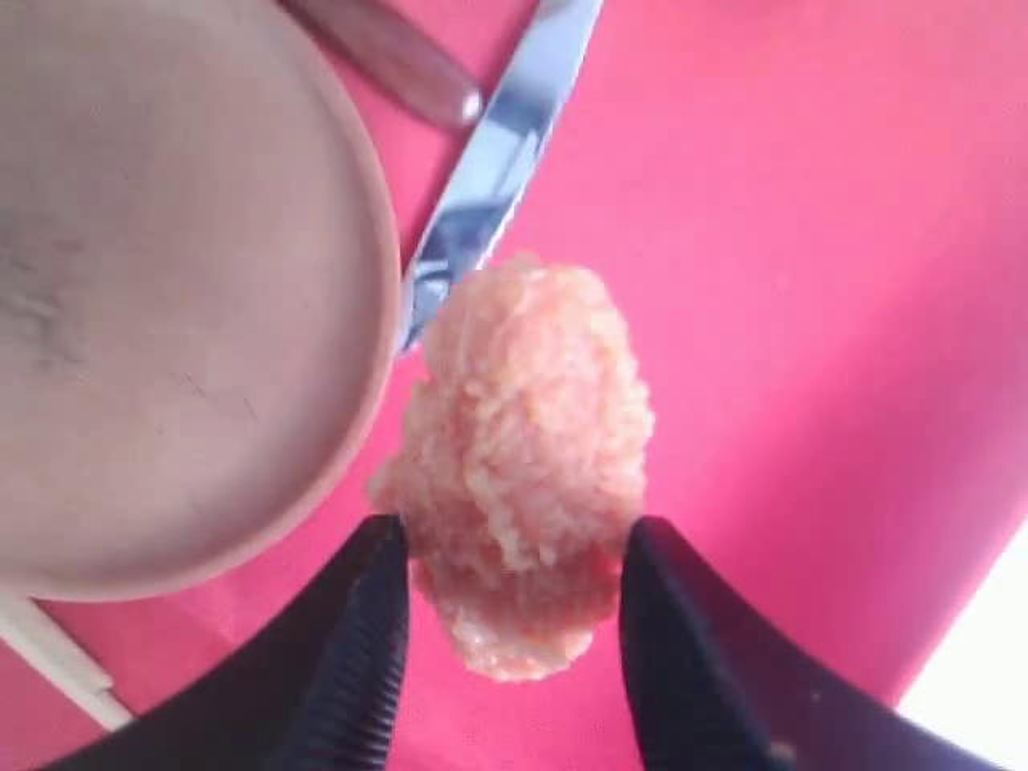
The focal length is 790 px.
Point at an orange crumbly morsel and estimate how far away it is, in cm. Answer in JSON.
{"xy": [522, 436], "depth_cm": 10.3}
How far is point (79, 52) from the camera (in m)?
0.171
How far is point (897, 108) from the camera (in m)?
0.181
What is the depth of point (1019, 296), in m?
0.188
